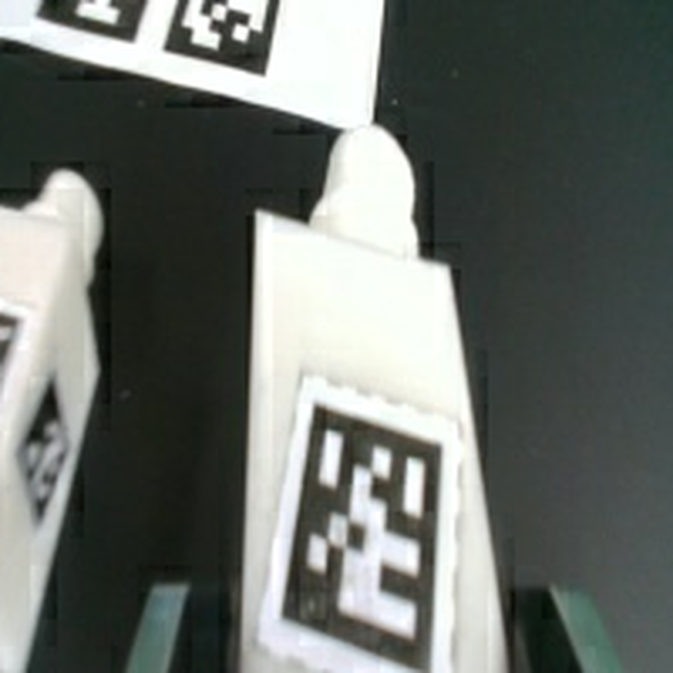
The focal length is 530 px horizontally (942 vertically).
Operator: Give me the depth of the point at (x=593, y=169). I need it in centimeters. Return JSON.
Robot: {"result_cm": 23.3}
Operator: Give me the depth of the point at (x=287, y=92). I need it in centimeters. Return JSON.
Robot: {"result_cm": 23.9}
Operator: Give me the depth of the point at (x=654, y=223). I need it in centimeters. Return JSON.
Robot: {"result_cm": 22.5}
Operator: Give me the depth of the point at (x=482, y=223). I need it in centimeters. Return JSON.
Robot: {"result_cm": 21.9}
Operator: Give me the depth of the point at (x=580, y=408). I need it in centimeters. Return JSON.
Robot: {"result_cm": 19.2}
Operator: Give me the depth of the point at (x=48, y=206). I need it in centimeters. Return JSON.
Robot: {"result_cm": 18.1}
